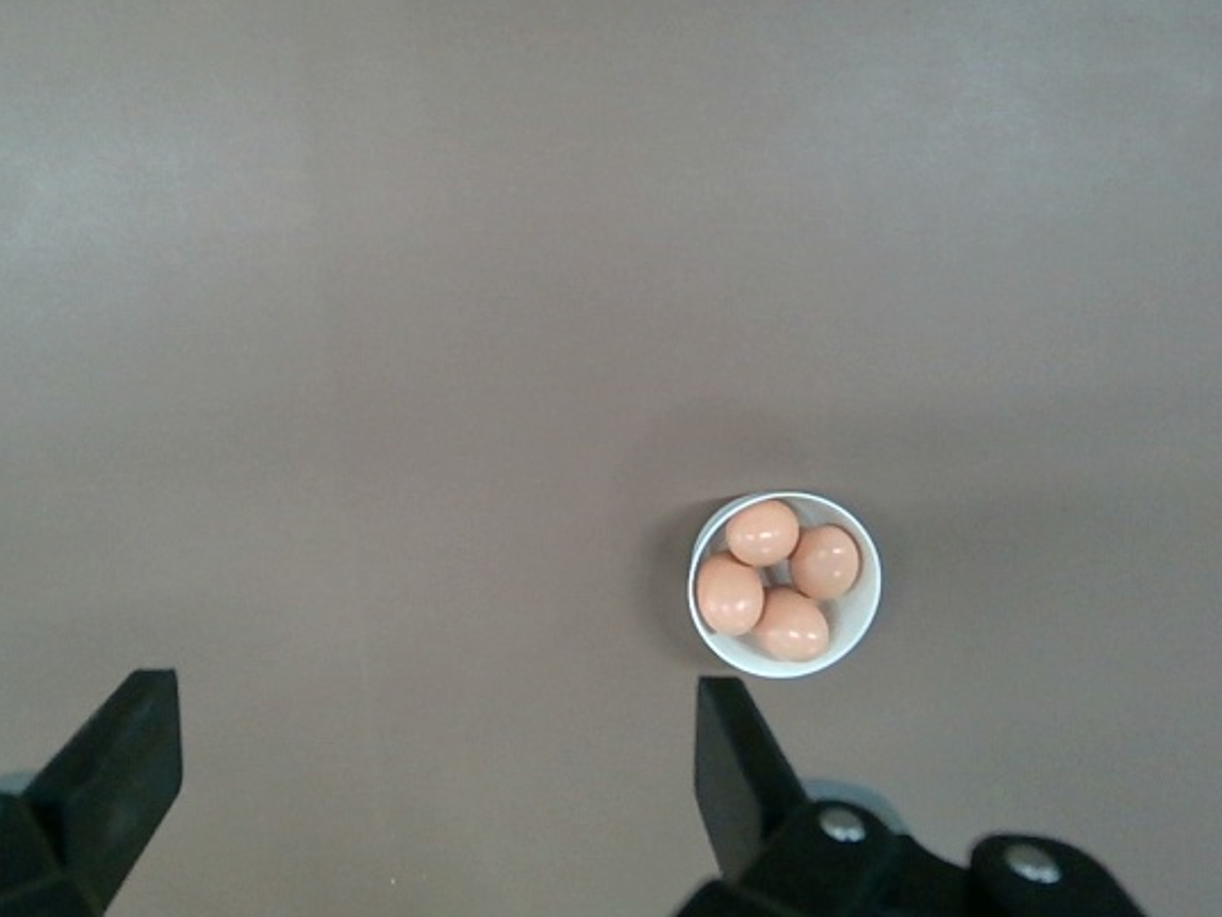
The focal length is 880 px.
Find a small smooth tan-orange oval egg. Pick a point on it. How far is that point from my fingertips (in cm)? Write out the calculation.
Where the fingertips would meet: at (445, 695), depth: about 16.4 cm
Small smooth tan-orange oval egg: at (824, 563), depth: about 54.1 cm
Forward = object depth - fingertip depth = 54.1 - 16.4 = 37.7 cm
Right of the fingertips: about 20.8 cm
Down from the fingertips: about 5.6 cm
Distance = sqrt(forward^2 + right^2 + down^2) = sqrt(37.7^2 + 20.8^2 + 5.6^2) = 43.4 cm
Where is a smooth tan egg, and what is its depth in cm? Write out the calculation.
Location: (729, 588)
Edge pixels: (730, 558), (730, 633)
Size in pixels = 633 - 558 = 75 px
Actual size: about 4.5 cm
Distance = focal length * actual size / size in pixels = 880 * 4.5 / 75 = 52.8 cm
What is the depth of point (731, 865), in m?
0.124
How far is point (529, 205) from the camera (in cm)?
55.5
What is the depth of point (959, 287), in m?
0.560
